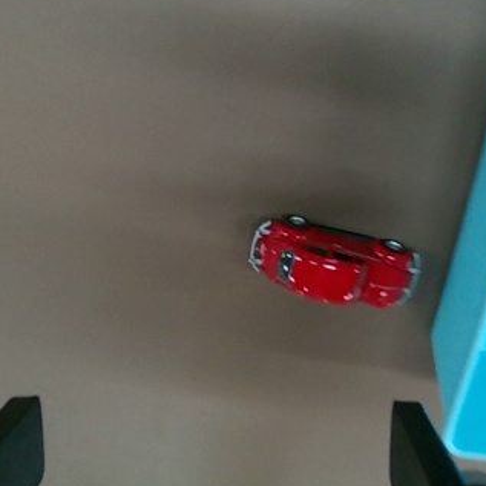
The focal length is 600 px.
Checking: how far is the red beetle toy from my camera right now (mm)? ~372 millimeters.
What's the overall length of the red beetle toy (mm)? ~111 millimeters.
